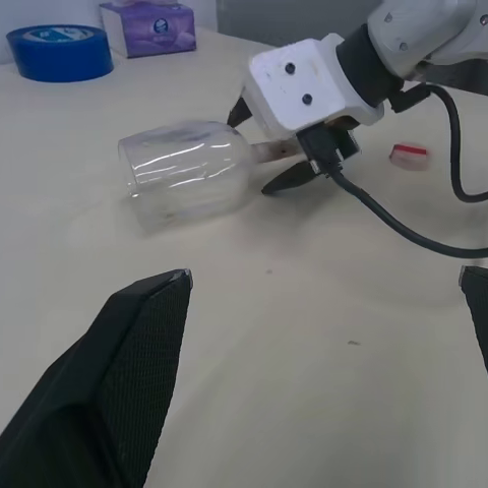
Operator: Planning a pinch grasp on the small red-and-white cap seen at (410, 153): how wide is it?
Robot: 0.040m
Operator: Give the depth of the small red-and-white cap seen at (410, 153) relative to the camera.
Robot: 0.400m
